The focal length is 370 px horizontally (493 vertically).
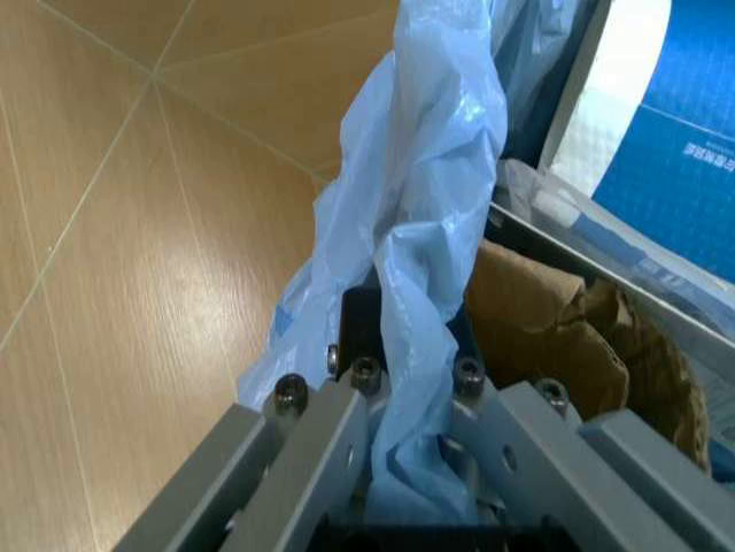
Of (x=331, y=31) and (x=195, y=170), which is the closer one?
(x=195, y=170)

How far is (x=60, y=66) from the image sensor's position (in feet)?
1.333

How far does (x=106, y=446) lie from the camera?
0.347 metres

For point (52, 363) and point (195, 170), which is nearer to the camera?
point (52, 363)

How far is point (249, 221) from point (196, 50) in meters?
0.173

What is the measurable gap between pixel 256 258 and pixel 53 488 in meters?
0.237

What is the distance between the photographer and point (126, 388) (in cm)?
36.1

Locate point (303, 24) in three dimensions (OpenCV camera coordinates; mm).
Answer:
(-81, -246, 484)

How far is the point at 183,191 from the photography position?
1.346 feet

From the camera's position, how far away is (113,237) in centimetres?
38.5

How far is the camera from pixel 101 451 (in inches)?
13.61

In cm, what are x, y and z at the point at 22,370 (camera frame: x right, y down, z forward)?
(-31.9, 6.5, 34.5)

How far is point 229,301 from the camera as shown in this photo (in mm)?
398

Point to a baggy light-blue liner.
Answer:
(427,220)

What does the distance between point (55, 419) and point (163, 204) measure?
0.181m

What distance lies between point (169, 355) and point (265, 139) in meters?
0.209

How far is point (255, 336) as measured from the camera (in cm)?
39.7
